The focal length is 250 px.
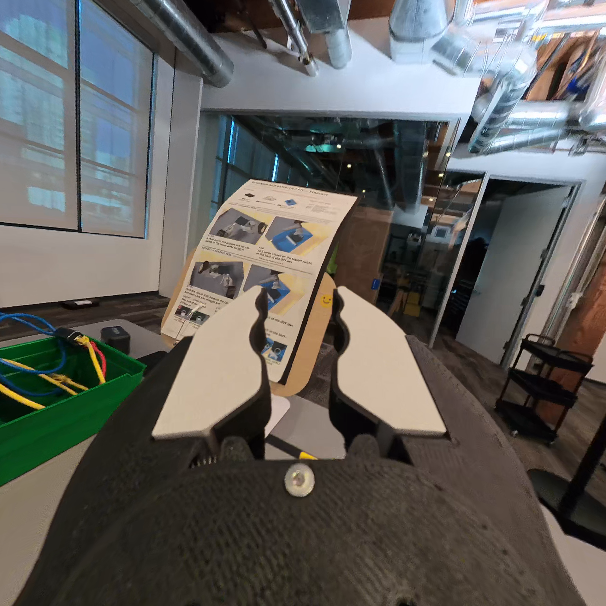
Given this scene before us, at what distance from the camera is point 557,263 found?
3.104 metres

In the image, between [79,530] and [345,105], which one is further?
[345,105]

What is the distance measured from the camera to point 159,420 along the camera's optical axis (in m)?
0.065

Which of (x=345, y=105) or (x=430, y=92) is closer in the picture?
(x=430, y=92)

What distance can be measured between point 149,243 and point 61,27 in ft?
6.339

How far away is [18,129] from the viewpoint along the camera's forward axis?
207.0 centimetres

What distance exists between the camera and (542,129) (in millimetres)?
2570

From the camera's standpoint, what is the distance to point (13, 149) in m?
2.075

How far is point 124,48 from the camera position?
2573 millimetres

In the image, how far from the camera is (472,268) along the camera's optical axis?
12.885 ft

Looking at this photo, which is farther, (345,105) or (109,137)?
(109,137)

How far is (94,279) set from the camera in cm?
280.3

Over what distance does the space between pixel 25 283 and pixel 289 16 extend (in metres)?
3.160

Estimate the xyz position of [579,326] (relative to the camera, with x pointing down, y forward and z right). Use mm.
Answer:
(196, 2089, 2274)

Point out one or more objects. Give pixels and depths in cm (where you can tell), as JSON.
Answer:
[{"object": "blue cord", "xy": [29, 319]}, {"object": "yellow cord", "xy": [92, 355]}, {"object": "green bin", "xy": [65, 423], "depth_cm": 37.5}, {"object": "small black box", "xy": [115, 336], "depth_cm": 64.5}, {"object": "instruction sheet", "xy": [272, 249], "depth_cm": 50.5}]

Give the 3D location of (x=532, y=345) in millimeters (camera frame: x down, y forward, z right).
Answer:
(332, 2006, 1814)

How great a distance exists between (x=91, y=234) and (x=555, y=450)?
4546 millimetres

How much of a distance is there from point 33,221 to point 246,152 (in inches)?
134.48
